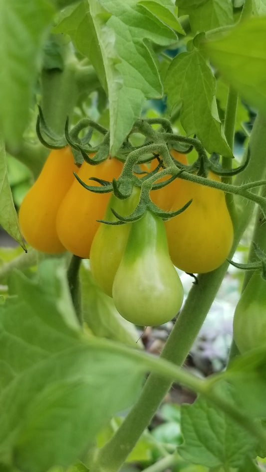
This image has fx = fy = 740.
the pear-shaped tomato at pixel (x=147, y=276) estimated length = 4.1 cm.
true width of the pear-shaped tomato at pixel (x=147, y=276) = 2.3 cm.
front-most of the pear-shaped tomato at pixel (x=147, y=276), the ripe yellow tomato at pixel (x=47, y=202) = The pear-shaped tomato.
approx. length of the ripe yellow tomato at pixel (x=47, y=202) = 4.5 cm.
